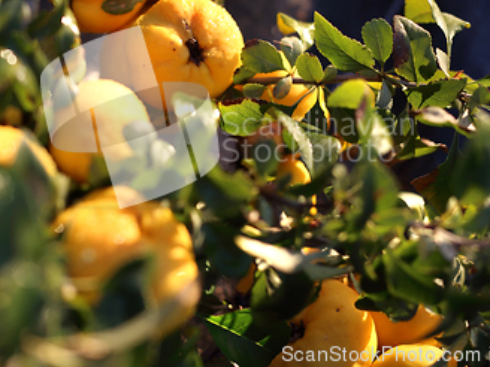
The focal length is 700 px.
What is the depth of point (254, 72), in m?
0.302
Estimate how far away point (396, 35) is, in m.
0.285
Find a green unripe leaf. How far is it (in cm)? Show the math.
Location: (341, 46)
Opposite edges: (314, 26), (371, 67)
Span in pixels = √((371 − 314)² + (67 − 26)²) = 70 px
Physical span ≈ 3.0 cm
Distance from the camera = focal length × physical span / span in pixels = 700 × 3.0 / 70 = 30.0 cm
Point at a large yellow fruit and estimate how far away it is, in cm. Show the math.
Location: (126, 243)
Opposite edges: (64, 211), (197, 288)
Span in pixels = √((197 − 64)² + (288 − 211)²) = 154 px
Physical span ≈ 4.6 cm
Distance from the camera = focal length × physical span / span in pixels = 700 × 4.6 / 154 = 20.9 cm
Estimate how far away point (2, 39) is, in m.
0.216
